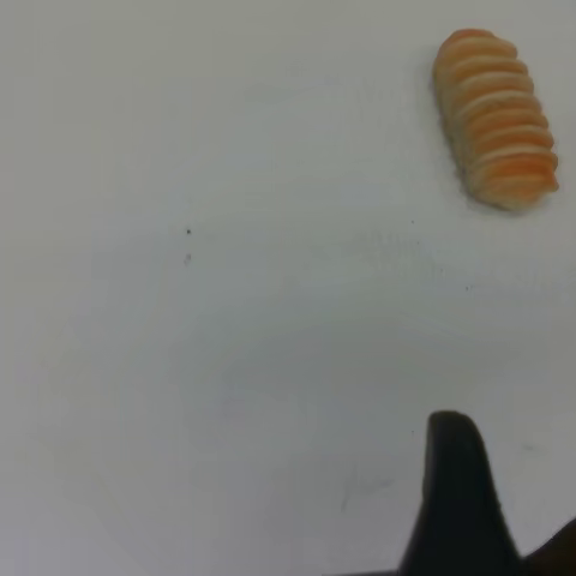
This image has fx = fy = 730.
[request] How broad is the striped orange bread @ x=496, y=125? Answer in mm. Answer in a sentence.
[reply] The striped orange bread @ x=496, y=125 measures 64 mm across.
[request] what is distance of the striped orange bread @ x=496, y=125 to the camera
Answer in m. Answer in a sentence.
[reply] The striped orange bread @ x=496, y=125 has a depth from the camera of 0.487 m.
